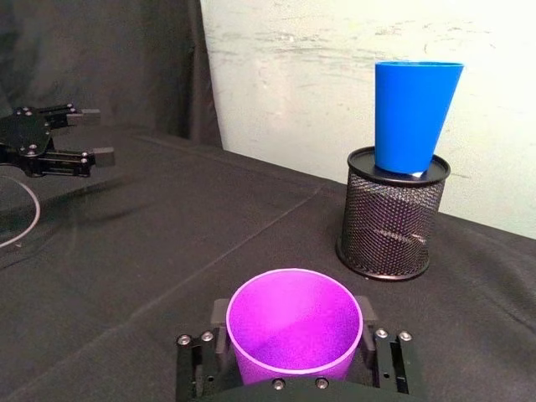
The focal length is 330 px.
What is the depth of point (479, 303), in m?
0.266
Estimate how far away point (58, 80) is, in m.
0.700
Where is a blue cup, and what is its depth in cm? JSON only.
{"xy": [414, 113], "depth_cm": 24.1}
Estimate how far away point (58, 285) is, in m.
0.293
